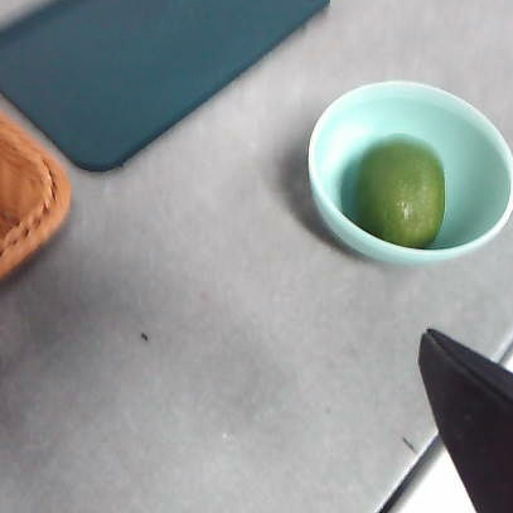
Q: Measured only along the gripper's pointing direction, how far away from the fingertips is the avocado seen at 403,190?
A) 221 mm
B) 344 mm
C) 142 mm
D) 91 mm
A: A) 221 mm
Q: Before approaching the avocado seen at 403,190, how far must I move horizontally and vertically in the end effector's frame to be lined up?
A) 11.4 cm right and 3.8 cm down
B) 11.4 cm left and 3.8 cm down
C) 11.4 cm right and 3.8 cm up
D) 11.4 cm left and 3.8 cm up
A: A) 11.4 cm right and 3.8 cm down
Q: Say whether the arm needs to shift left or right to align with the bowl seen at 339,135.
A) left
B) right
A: B) right
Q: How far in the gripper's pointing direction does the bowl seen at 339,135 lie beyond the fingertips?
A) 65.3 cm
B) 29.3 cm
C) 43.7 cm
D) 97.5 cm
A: B) 29.3 cm
